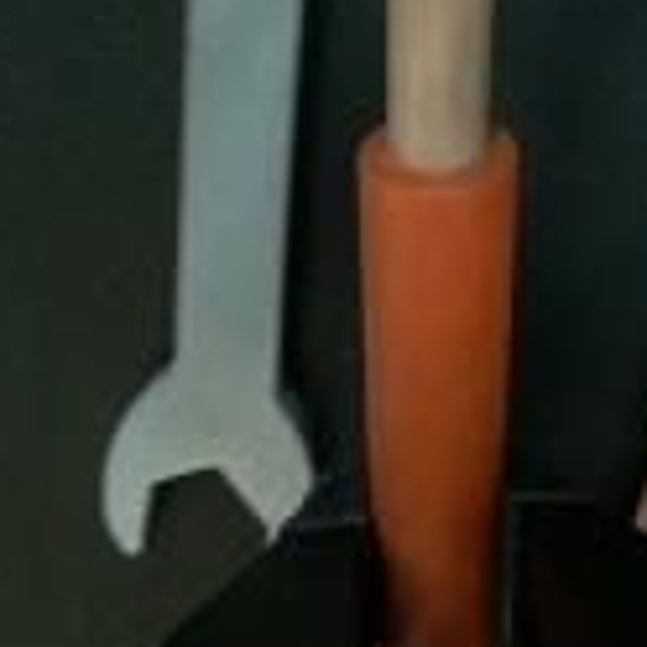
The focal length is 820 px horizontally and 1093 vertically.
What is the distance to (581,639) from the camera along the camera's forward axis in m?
0.08

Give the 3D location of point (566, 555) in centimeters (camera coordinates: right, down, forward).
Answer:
(3.0, 2.1, 9.7)

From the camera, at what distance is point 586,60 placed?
140mm

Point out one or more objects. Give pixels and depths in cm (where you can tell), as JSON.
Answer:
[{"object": "wrench", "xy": [232, 148], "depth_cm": 14.6}, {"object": "screwdriver", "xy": [430, 378]}]

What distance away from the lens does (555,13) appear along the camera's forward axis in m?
0.14

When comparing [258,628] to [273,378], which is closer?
[258,628]

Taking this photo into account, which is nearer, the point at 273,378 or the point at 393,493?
the point at 393,493

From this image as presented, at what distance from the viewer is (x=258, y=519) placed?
16.6 cm

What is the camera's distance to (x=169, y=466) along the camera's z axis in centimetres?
16.4

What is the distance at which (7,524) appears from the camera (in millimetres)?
175

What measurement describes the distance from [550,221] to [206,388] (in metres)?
0.07

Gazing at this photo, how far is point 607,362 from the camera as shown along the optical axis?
15.0 cm

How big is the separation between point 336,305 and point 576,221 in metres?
0.05

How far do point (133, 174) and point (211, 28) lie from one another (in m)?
0.03

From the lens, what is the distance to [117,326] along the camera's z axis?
0.16 meters

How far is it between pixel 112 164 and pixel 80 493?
0.05 meters

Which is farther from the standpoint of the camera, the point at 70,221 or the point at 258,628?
the point at 70,221

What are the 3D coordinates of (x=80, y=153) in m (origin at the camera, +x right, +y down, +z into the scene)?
(-0.044, -0.023, 0.156)
